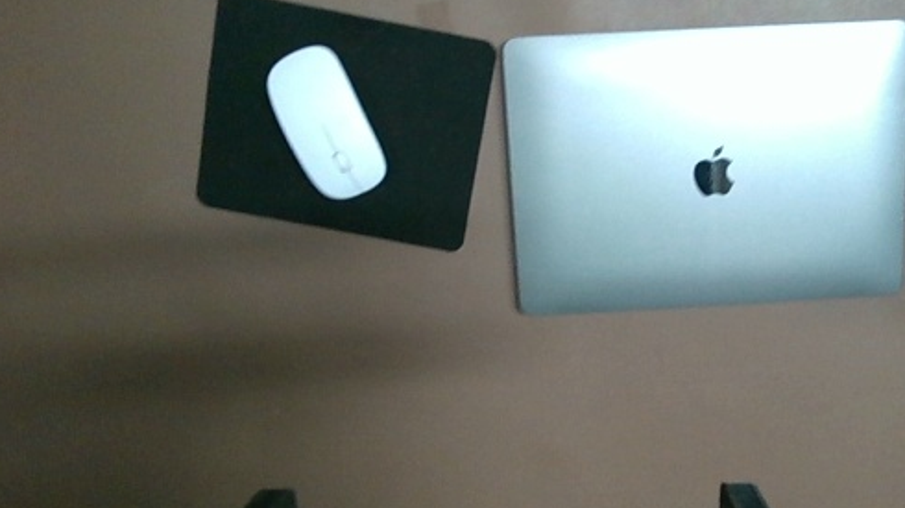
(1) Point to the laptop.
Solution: x=710, y=167
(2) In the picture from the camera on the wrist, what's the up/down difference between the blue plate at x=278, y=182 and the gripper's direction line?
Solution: I don't see any blue plate in this image.
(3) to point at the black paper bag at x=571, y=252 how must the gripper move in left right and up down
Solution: I can't answer that: there isn't a black paper bag in the photo.
